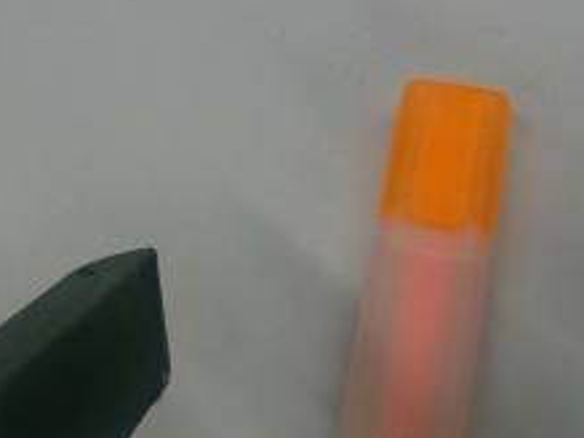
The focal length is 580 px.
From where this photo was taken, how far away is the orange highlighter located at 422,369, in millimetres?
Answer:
122 millimetres.
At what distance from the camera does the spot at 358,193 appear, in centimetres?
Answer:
14.4 centimetres.
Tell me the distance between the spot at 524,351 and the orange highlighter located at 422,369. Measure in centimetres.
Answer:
2.5 centimetres.
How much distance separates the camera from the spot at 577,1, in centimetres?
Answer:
14.7 centimetres.
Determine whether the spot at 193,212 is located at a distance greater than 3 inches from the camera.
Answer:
Yes.
